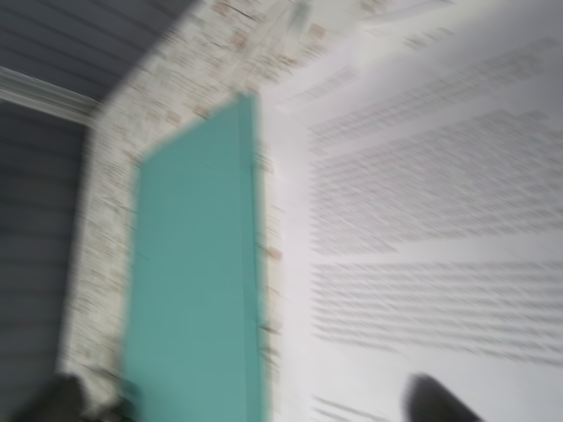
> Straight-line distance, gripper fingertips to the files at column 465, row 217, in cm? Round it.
My estimate: 15 centimeters.
